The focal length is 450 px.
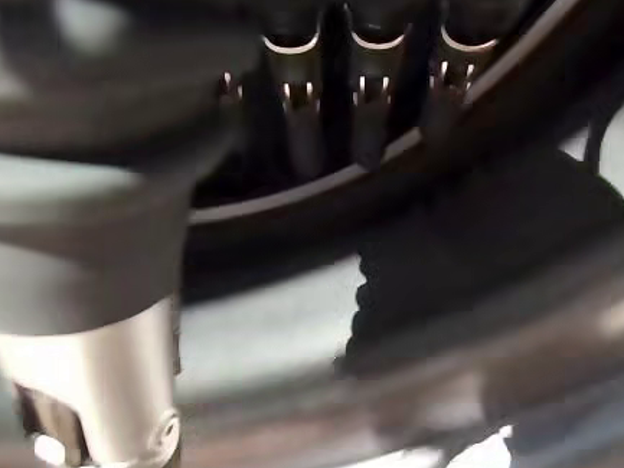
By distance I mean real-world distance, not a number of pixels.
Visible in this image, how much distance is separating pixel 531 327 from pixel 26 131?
5.72 inches

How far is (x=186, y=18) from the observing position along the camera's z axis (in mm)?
50

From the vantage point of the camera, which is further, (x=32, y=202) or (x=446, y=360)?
(x=446, y=360)

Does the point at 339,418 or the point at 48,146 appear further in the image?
the point at 339,418

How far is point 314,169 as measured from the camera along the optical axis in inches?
5.64

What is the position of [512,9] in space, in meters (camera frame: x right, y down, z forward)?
(0.034, -0.039, 0.081)

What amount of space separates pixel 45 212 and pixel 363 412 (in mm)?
126

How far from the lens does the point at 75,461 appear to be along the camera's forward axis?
3.05 inches

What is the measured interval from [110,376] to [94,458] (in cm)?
2.0

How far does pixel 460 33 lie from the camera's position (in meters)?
0.098

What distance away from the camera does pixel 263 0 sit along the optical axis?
0.224 ft

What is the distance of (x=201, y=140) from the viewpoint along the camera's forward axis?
0.194 ft

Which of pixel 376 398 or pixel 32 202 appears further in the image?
pixel 376 398

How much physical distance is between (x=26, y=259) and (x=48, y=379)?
0.023m

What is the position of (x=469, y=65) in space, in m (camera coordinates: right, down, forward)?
(0.036, -0.038, 0.106)

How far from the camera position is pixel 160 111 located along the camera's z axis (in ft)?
0.174

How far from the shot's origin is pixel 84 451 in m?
0.077
